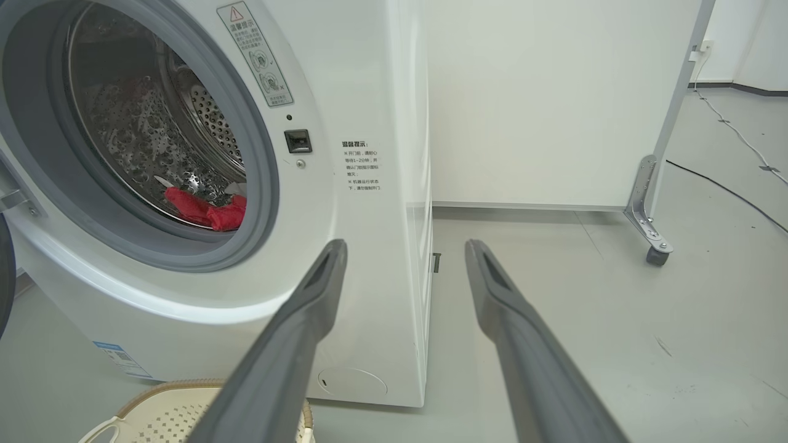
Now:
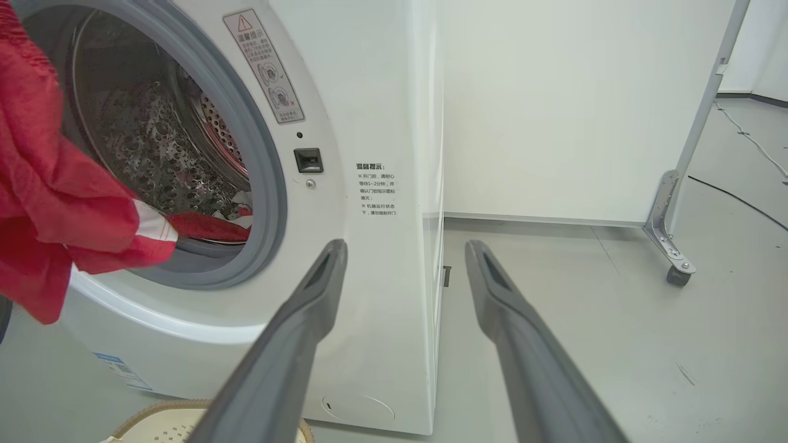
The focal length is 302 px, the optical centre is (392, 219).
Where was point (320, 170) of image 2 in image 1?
[309, 150]
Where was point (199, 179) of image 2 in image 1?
[191, 172]
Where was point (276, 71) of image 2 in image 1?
[266, 57]
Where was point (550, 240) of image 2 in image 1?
[535, 225]
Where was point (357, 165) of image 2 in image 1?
[342, 143]
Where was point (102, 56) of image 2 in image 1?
[95, 50]
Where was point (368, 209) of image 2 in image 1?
[354, 185]
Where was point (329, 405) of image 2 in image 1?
[324, 381]
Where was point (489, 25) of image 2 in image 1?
[471, 17]
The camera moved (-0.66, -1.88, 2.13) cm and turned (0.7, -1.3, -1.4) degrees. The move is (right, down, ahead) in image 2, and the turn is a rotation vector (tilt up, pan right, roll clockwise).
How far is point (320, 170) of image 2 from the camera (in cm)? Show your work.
Same point in image 1: (309, 150)
Lens distortion: small
Without the rotation = (309, 150) rotated by (-0.7, 1.3, 1.4) degrees = (318, 152)
Parallax in y = 152 - 170 = -18 px
Pixels from centre = 152 - 219 = -67 px
Depth = (focal length * move down - pixels from centre * move ahead) / parallax = (302 * (-1.88) - (-67) * 2.13) / (-18) = (-567.76 - (-142.71)) / (-18) = -425.05 / (-18) = 23.6 cm
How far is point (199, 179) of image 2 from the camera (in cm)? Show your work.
Same point in image 1: (191, 172)
Lens distortion: small
Without the rotation = (191, 172) rotated by (-0.7, 1.3, 1.4) degrees = (202, 172)
Parallax in y = 172 - 179 = -7 px, too small to triangulate
Depth ≈ 58.0 cm
